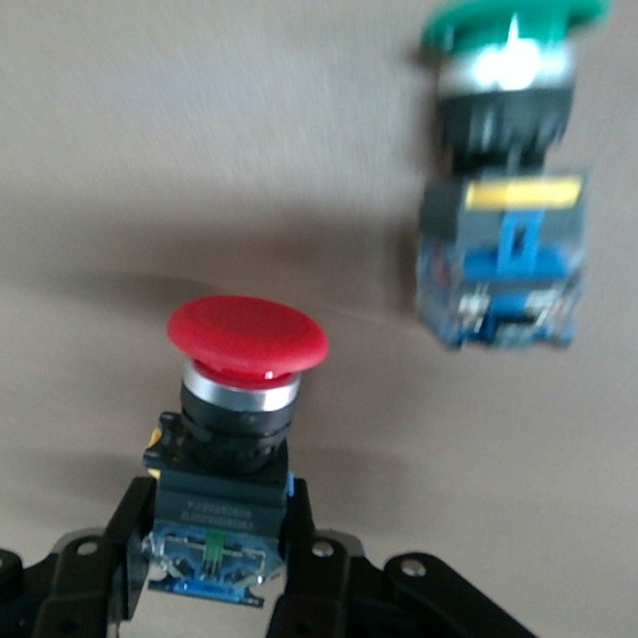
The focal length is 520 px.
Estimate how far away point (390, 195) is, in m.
0.147
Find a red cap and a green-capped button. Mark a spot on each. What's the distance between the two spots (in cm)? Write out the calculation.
Red cap: at (244, 341), depth ≈ 11.8 cm
Green-capped button: at (470, 26), depth ≈ 11.2 cm
Difference in the image plane ≈ 8.5 cm
Depth difference = 11.8 - 11.2 = 0.6 cm
Distance = √(difference in the image plane² + depth difference²) = √(8.5² + 0.6²) = 8.5 cm
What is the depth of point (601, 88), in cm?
13.7
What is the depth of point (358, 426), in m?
0.166
